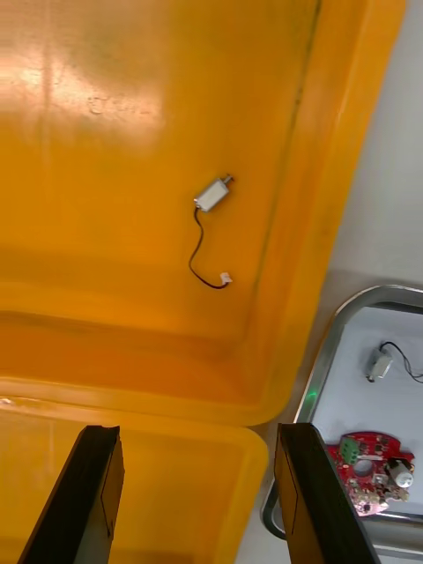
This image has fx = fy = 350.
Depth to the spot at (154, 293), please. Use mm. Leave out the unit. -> 257
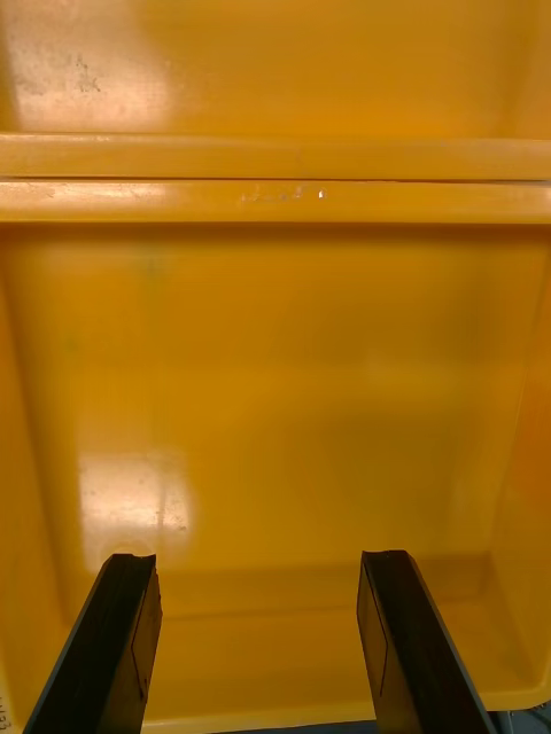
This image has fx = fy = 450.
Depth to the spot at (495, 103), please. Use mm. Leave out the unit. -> 226
